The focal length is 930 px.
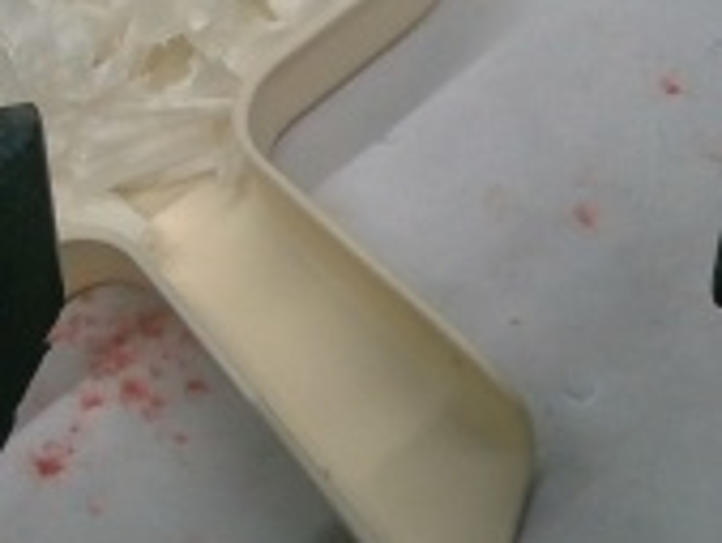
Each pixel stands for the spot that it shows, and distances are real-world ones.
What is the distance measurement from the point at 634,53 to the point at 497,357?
0.062 metres

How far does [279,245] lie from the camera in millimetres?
157

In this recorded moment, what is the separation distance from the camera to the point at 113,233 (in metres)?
0.148

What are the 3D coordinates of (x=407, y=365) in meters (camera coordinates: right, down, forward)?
(0.007, 0.014, 0.143)

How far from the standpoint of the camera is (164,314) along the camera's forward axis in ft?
0.507

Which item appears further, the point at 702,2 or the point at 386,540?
the point at 702,2

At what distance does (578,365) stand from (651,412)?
1.2 centimetres

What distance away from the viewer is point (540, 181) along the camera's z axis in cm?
15.4

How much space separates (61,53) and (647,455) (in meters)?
0.112

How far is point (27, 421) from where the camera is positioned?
15.0 cm

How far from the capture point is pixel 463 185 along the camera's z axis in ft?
0.512

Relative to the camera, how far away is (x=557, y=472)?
0.434 feet

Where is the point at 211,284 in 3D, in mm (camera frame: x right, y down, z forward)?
(-25, 2, 156)

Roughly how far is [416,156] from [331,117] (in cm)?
1.8

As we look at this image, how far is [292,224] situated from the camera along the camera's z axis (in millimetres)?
157

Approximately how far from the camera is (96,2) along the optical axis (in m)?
0.160

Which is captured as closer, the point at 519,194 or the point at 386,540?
the point at 386,540

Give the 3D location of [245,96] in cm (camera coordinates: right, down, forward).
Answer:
(-1.9, -2.9, 15.2)

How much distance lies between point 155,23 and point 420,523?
95mm

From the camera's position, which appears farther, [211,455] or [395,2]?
[395,2]

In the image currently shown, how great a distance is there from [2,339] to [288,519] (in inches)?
2.32
